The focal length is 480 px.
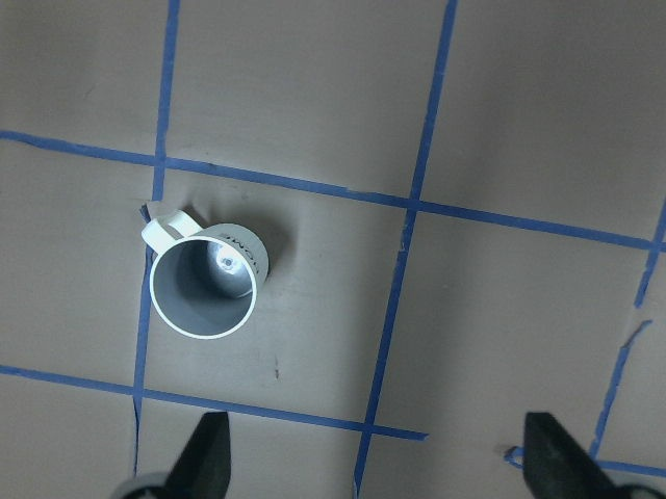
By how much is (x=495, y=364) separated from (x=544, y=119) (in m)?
0.238

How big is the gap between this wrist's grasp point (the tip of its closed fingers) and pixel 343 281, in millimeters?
308

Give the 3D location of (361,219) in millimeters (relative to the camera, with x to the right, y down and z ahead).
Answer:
(24, -30, 453)

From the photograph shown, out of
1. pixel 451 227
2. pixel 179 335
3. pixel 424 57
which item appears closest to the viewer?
pixel 424 57

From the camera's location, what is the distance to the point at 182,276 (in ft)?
1.409

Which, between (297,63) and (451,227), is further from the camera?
(451,227)

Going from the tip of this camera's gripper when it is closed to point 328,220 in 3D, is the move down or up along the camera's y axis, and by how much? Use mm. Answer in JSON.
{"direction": "up", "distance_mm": 86}

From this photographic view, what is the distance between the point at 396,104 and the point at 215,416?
35.2cm

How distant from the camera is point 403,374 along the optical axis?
48.7 centimetres

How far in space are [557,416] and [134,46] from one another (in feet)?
1.767

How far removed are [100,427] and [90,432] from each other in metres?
0.014

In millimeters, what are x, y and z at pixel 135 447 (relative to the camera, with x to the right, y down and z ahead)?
(-213, 209, 513)

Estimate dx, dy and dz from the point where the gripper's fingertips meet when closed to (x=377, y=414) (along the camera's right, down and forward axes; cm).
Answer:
(3.0, 11.0, 33.7)

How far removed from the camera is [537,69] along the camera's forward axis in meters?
0.421

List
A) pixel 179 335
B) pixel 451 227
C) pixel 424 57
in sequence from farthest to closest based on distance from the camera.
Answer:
1. pixel 179 335
2. pixel 451 227
3. pixel 424 57

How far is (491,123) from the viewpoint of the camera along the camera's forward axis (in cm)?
43.2

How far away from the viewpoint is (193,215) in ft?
1.499

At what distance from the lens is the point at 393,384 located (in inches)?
19.26

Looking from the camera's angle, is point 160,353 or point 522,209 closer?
point 522,209

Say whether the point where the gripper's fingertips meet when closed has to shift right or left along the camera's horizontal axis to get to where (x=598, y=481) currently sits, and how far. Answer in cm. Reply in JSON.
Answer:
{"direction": "right", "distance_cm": 4.8}

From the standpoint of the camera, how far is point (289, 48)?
42.2 cm

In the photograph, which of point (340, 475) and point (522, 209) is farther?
point (340, 475)

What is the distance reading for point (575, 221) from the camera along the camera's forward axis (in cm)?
44.9

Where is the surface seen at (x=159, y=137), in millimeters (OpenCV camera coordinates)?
(-161, -104, 442)

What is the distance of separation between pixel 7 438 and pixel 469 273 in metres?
0.515

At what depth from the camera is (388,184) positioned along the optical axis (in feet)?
1.462

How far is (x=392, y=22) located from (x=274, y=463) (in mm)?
449
